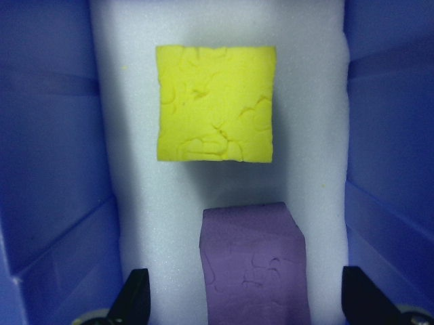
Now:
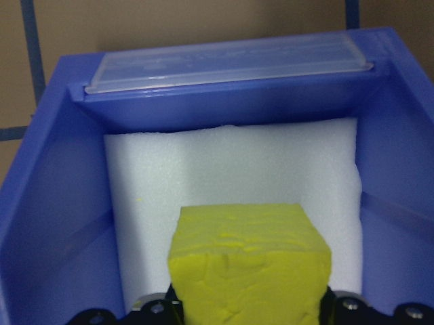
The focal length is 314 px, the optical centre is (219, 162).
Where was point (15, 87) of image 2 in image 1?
out of view
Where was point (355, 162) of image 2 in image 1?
[344, 31]
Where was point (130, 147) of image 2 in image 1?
[115, 9]
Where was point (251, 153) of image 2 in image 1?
[239, 19]
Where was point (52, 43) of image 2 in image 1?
out of view
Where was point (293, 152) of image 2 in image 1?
[282, 18]
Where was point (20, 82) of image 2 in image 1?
out of view
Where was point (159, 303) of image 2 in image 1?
on the gripper
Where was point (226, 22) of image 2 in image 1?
out of view
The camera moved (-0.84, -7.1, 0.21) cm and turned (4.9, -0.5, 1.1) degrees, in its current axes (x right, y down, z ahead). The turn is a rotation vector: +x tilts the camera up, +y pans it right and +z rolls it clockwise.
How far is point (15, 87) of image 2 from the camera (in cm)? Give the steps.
Same point in image 1: out of view, so can't triangulate
Depth ~ 24.8 cm
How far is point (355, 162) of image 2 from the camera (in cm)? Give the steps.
Same point in image 1: (344, 31)
Lens distortion: small
Without the rotation = (344, 31) rotated by (-4.9, 0.5, -1.1) degrees = (341, 59)
Shift in y = 59 - 162 = -103 px
Pixels from centre = 59 - 162 = -103 px
Depth = (focal length * move down - pixels from centre * move ahead) / shift = (314 * (-7.1) - (-103) * 0.21) / (-103) = (-2229.4 - (-21.63)) / (-103) = -2207.77 / (-103) = 21.4 cm
